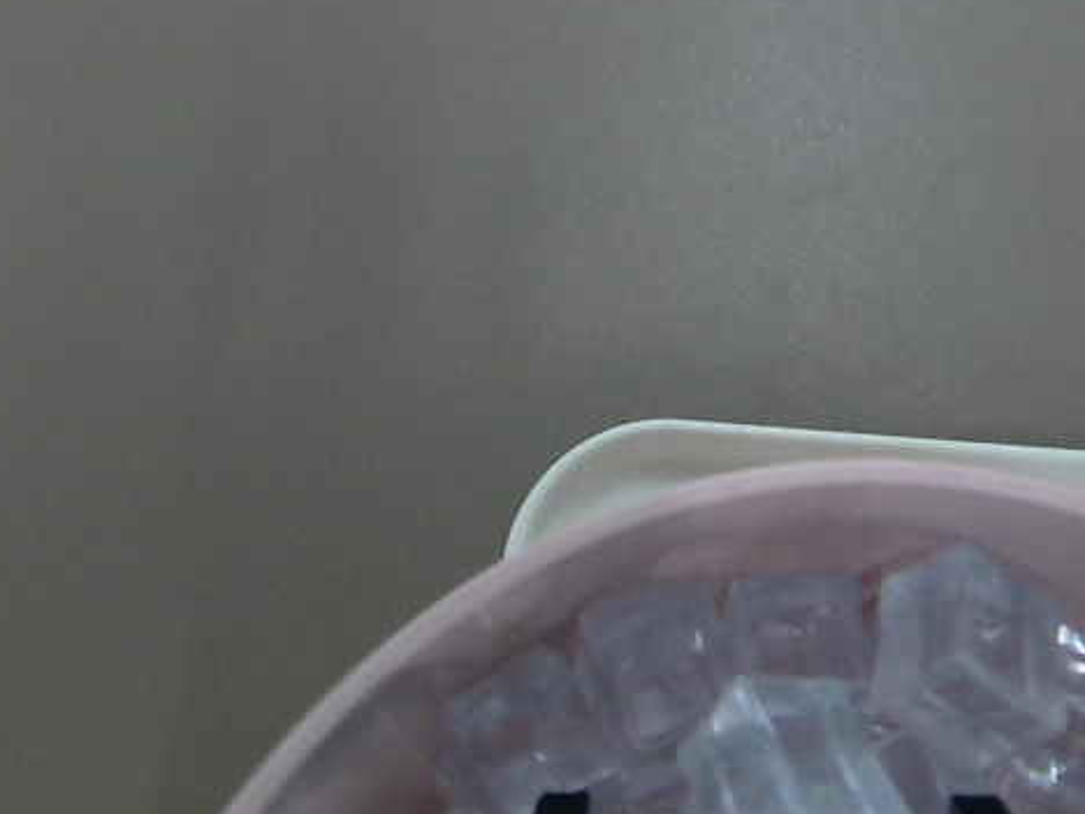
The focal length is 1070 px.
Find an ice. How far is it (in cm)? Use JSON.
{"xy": [794, 624], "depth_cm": 17.0}
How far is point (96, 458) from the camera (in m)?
0.24
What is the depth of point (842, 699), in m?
0.16
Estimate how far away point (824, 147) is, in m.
0.29
